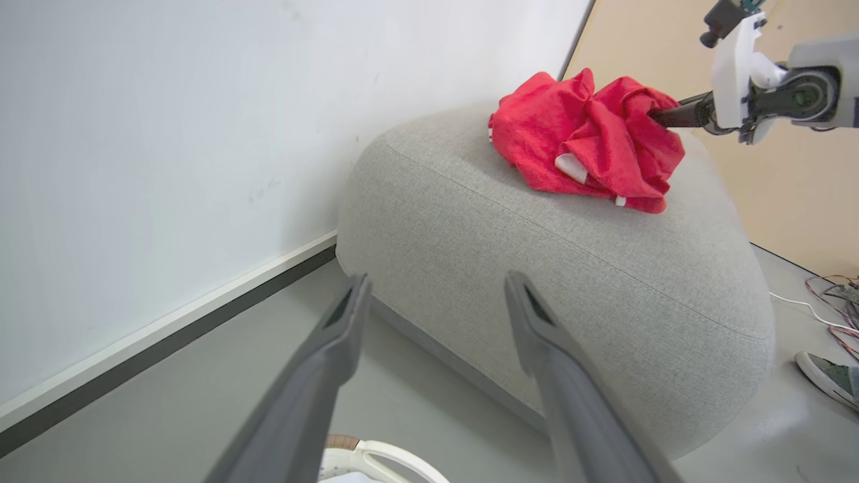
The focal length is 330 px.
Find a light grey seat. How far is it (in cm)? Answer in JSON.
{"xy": [570, 268], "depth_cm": 34.2}
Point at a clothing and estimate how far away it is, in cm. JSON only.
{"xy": [584, 140], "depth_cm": 35.7}
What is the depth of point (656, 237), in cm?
35.1
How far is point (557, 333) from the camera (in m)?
0.08
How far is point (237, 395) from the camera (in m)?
0.45
